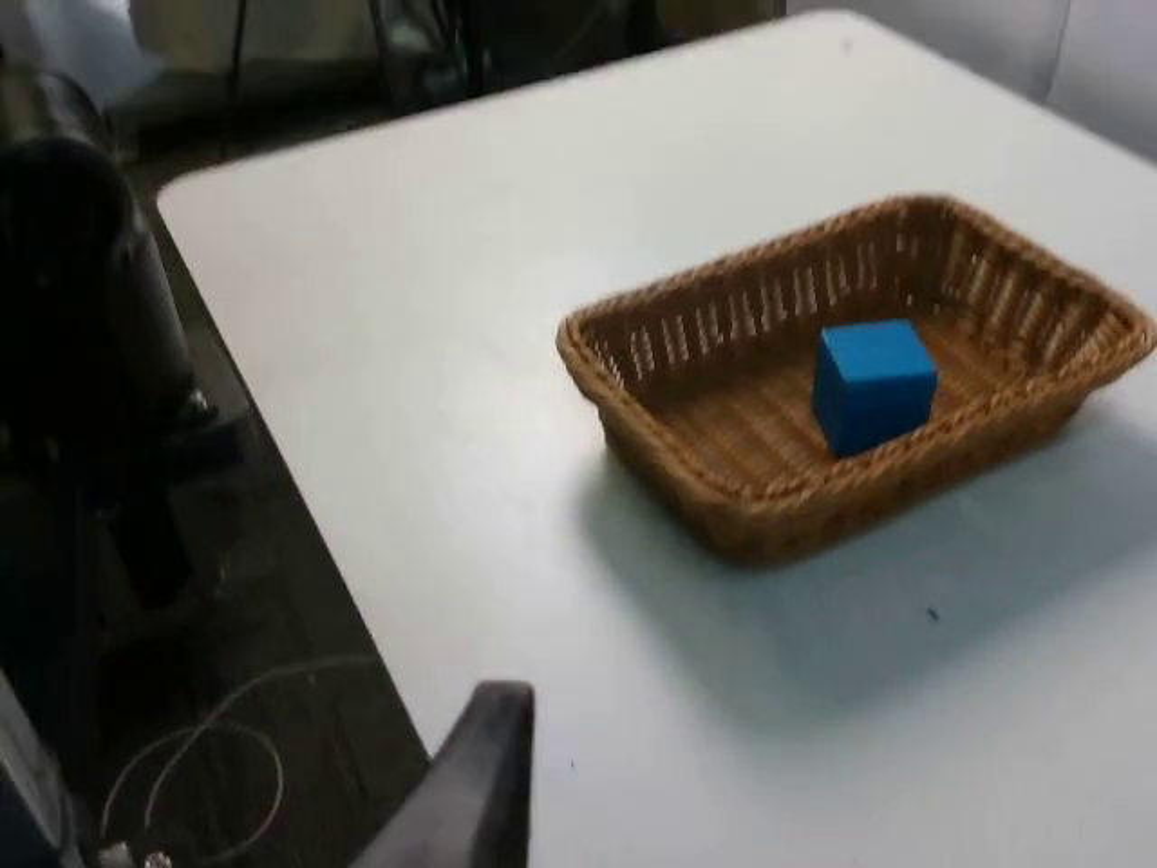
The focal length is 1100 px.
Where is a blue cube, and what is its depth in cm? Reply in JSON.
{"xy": [874, 389], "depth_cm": 57.8}
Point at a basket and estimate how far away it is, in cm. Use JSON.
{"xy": [693, 366], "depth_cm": 66.5}
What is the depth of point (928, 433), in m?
0.54
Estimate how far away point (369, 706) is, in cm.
144.7
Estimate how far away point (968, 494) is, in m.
0.60
